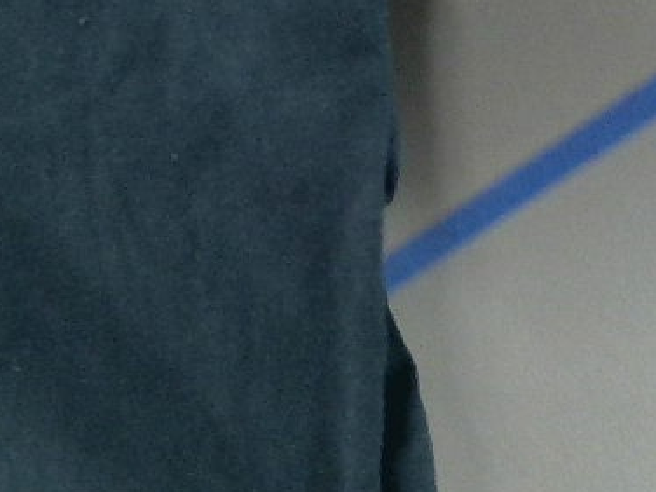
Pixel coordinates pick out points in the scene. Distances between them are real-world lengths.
The spot at pixel (x=135, y=262) lies at a distance from the spot at pixel (x=16, y=88) of about 5.4 cm.
Seen from the camera, the spot at pixel (x=489, y=30) lies at a depth of 19.9 cm.
The spot at pixel (x=164, y=341) and the spot at pixel (x=533, y=136) are 10.6 cm apart.
Measured from the camera, the spot at pixel (x=16, y=88) is 20.2 cm away.
Relative to the camera, the spot at pixel (x=627, y=135) sits at a depth of 20.4 cm.
The distance from the camera to the spot at pixel (x=164, y=341) is 20.0 cm.
The direct distance between the spot at pixel (x=236, y=140) and the spot at pixel (x=627, y=135) works out to 9.9 cm.
